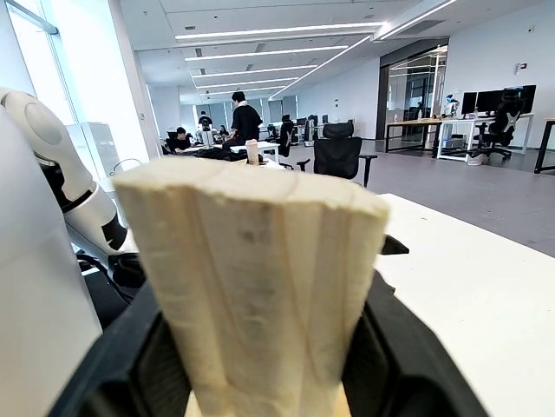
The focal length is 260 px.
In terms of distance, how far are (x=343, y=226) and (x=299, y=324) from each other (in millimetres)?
25

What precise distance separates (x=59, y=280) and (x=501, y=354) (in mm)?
452

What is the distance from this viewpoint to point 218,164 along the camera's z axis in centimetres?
6.3

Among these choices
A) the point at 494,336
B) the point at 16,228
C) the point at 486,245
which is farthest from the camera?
the point at 486,245

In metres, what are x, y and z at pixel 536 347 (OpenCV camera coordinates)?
(0.308, 0.133, 0.301)

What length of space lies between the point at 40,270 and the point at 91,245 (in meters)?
0.188

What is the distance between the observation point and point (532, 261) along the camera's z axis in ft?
1.483

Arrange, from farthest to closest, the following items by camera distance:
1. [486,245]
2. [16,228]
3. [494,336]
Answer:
[486,245] → [494,336] → [16,228]

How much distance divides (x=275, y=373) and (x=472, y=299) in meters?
0.442

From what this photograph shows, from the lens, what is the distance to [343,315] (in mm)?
61

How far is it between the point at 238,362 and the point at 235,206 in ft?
0.134

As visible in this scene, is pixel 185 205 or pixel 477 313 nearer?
pixel 185 205

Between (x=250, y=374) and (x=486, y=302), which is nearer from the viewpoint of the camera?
(x=250, y=374)

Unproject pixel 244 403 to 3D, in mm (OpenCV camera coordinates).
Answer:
(-8, 47, 73)

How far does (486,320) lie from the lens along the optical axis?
351 millimetres

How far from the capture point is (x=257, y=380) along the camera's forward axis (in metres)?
0.068

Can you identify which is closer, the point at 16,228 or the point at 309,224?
the point at 309,224

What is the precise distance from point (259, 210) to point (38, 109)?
1.084ft

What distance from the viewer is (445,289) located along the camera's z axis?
1.375ft

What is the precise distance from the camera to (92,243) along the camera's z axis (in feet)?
1.161

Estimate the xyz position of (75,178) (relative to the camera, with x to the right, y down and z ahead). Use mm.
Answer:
(-229, -64, 308)

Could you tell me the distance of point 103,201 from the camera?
351mm

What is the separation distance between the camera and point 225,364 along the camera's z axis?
67 mm
